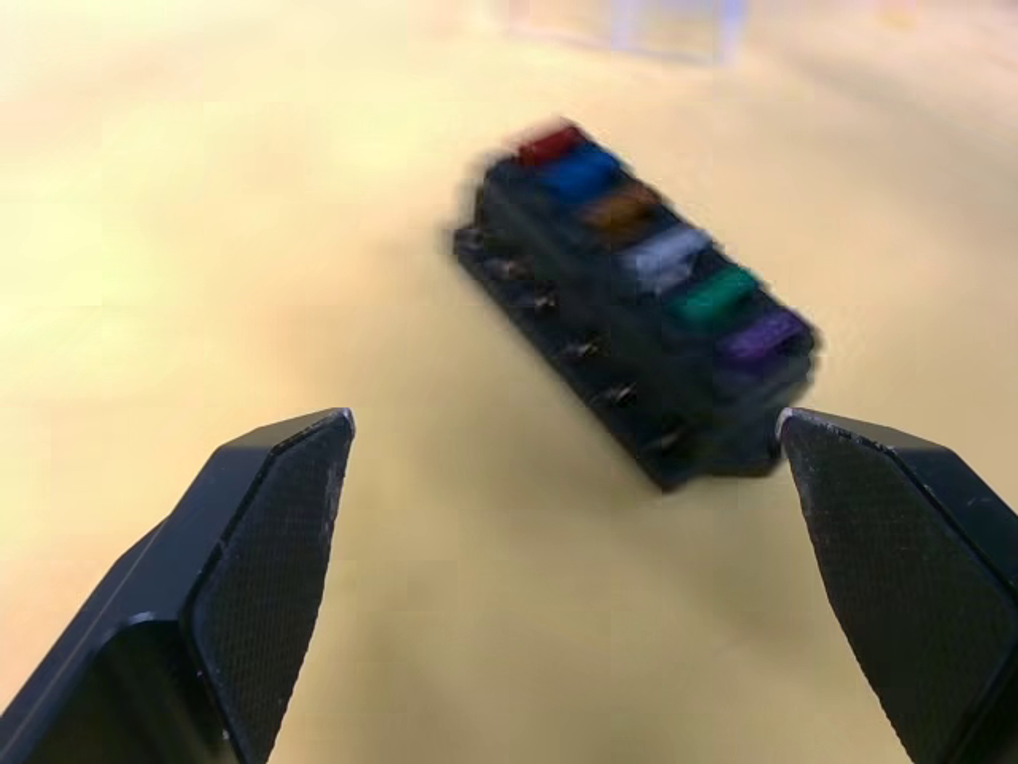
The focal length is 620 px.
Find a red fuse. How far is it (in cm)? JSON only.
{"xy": [538, 152], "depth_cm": 16.7}
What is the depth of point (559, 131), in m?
0.17
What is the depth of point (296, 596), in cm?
7.7
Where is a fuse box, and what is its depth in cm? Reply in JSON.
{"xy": [670, 338], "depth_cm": 13.6}
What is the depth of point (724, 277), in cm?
14.3
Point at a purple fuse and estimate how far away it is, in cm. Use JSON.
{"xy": [754, 343], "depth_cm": 13.2}
